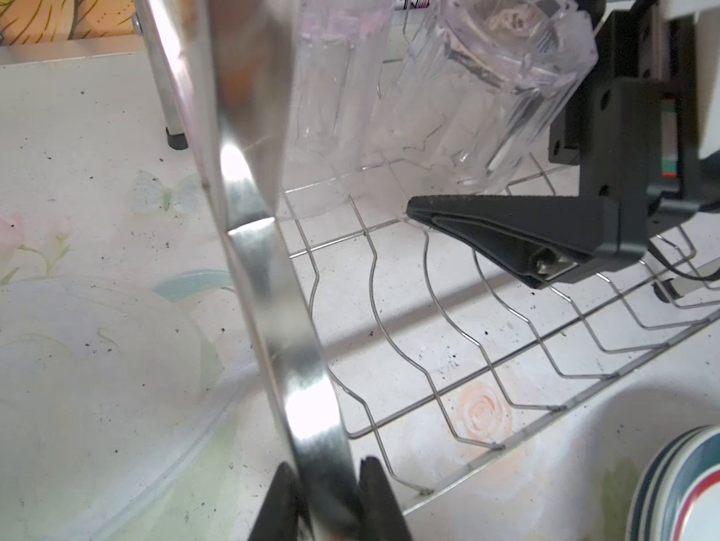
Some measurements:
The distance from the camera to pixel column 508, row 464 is 9.0 inches.
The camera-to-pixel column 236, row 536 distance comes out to 7.0 inches.
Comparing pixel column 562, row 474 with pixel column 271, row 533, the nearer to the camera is pixel column 271, row 533.
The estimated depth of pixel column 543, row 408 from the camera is 9.7 inches.
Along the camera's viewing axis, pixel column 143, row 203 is 9.2 inches out.
